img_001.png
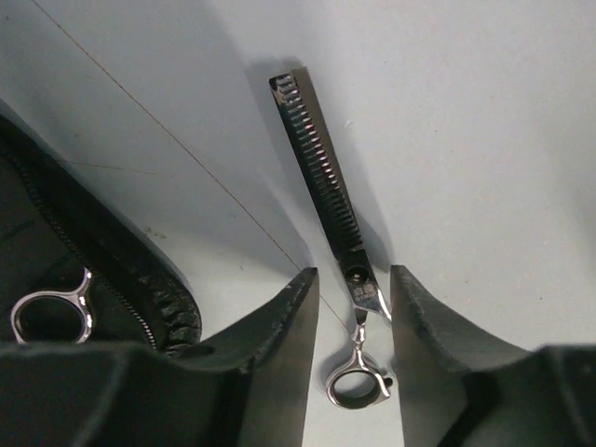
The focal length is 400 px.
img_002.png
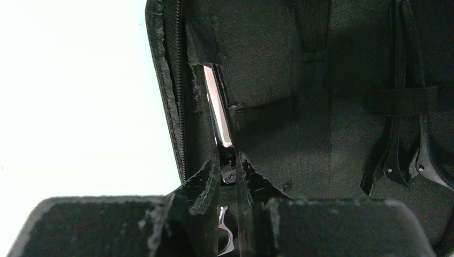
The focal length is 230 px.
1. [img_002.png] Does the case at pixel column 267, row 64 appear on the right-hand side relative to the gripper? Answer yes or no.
yes
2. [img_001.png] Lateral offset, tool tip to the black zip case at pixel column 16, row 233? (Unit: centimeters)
left: 10.6
